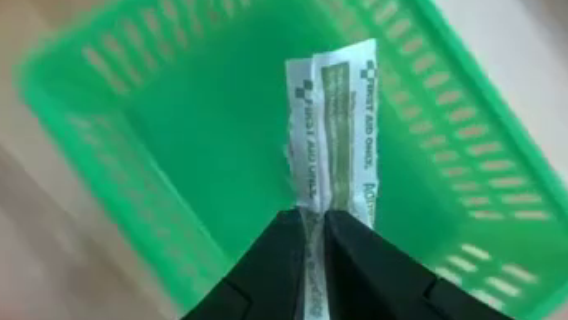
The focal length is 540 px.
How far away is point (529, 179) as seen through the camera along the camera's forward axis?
0.176 meters

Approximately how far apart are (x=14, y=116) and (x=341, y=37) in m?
0.129

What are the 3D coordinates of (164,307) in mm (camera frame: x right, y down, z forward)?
(-46, 56, 206)

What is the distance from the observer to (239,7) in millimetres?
206

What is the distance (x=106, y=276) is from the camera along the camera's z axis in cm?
20.2

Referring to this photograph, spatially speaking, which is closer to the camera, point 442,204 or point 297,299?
point 297,299

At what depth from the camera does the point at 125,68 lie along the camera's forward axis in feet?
0.609

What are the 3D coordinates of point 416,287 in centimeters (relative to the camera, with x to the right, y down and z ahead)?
(1.8, 1.7, 7.4)

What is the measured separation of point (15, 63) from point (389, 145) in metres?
0.148

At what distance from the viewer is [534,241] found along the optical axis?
0.192 m

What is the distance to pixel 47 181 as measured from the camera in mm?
199

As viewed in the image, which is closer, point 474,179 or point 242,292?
point 242,292

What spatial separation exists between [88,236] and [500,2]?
0.640ft

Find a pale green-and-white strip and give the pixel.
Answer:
[330,126]

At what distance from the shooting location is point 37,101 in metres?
0.147

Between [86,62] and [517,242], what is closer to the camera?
[86,62]

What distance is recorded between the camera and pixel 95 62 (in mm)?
168
